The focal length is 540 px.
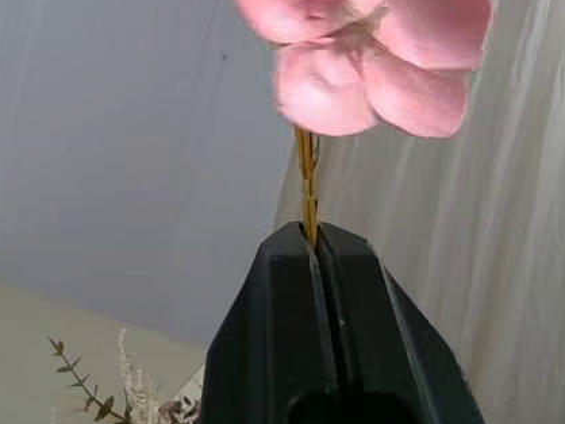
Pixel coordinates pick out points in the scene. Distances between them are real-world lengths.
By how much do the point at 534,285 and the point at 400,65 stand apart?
140.2cm

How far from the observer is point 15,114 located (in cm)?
80.0

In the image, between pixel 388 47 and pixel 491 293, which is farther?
pixel 491 293

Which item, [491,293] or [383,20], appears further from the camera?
[491,293]

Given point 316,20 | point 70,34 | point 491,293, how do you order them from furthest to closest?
point 491,293 → point 70,34 → point 316,20

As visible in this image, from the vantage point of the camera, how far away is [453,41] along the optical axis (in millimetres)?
97

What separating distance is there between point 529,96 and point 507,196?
26.1 cm

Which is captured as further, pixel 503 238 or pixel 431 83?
pixel 503 238

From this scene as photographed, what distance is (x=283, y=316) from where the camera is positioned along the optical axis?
0.07 metres

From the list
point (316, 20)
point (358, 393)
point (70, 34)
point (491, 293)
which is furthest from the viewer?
point (491, 293)

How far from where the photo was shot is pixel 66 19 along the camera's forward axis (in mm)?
848

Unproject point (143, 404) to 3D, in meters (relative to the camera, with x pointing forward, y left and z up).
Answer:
(0.356, 0.094, -0.130)

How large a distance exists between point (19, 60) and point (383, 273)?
0.85 metres

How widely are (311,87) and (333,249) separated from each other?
1.15 inches

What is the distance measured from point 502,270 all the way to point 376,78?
1.38 m

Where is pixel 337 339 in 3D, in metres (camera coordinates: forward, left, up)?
(0.067, -0.007, -0.016)

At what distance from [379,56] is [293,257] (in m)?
0.04

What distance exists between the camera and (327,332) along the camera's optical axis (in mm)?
67

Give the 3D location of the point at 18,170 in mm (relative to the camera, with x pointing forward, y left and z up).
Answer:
(831, 425, 66)

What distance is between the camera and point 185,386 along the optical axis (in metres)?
0.58

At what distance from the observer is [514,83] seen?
54.06 inches

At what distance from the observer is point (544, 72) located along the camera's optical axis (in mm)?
1365

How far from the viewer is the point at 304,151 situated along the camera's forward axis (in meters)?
0.10
